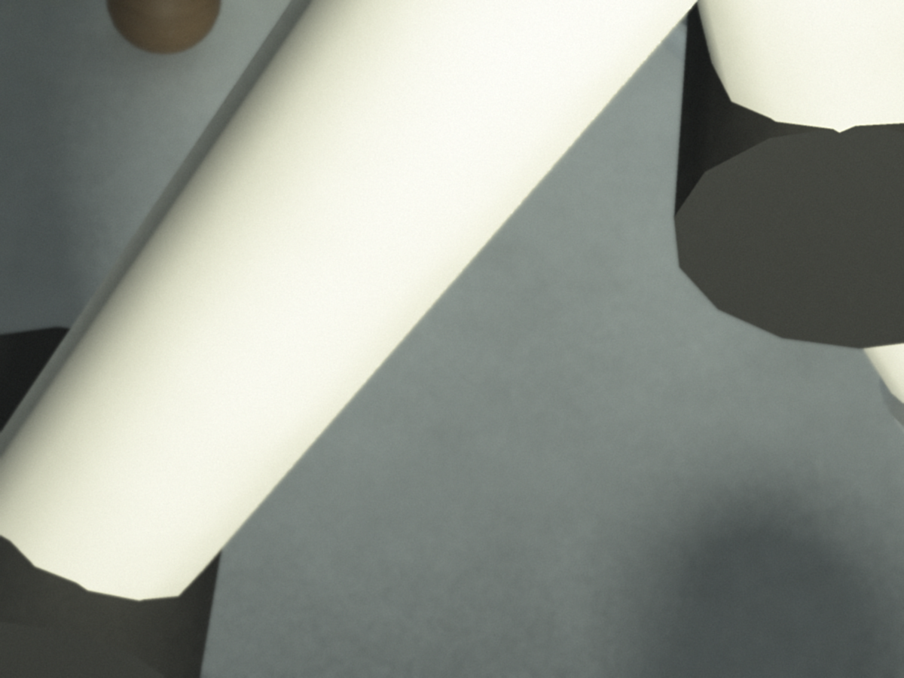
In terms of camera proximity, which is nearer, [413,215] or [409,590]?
[413,215]

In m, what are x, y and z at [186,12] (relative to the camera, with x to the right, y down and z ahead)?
(-0.090, -0.111, 0.940)

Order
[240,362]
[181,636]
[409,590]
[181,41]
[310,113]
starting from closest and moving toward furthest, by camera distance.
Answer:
1. [310,113]
2. [240,362]
3. [181,636]
4. [409,590]
5. [181,41]

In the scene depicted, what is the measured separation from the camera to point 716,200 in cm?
52.6

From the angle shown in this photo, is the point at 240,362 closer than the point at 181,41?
Yes

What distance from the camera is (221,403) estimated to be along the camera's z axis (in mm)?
534

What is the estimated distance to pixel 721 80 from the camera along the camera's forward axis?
0.53 meters

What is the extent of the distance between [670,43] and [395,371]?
0.16m

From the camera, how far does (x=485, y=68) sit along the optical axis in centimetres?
44.4

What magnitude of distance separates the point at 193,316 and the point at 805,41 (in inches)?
5.03

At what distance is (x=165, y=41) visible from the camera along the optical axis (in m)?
0.95

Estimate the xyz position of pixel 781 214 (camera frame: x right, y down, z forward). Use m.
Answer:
(0.063, -0.024, 0.528)

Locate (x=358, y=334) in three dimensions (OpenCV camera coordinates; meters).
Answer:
(-0.017, -0.001, 0.512)

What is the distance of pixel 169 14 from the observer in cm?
93.9

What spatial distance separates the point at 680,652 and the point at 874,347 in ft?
0.97

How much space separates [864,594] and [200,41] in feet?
0.97

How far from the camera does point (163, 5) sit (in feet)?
3.08

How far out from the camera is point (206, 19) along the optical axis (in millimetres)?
947

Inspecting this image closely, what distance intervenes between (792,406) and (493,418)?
3.92 inches

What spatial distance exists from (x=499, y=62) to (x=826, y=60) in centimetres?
6.7

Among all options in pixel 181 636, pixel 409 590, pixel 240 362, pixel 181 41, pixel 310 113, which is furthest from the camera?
pixel 181 41

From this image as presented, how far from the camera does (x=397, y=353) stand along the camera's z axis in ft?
2.98
